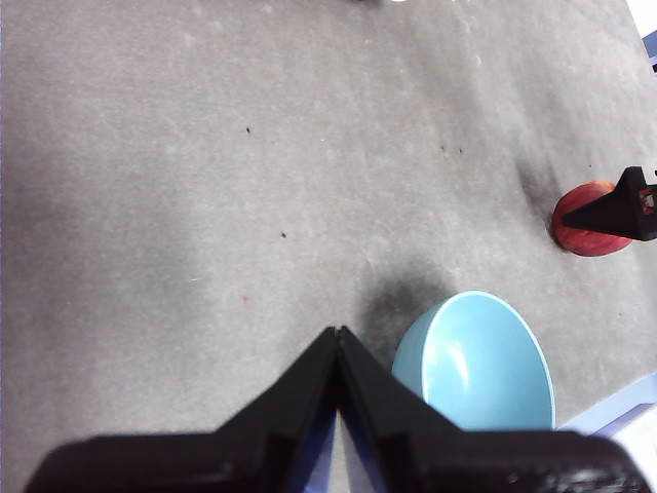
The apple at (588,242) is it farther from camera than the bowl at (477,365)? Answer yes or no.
Yes
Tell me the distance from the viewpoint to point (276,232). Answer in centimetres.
Approximately 29.1 centimetres
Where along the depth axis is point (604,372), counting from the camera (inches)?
Approximately 18.2 inches
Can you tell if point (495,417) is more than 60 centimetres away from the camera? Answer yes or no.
No
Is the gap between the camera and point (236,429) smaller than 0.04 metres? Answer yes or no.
No
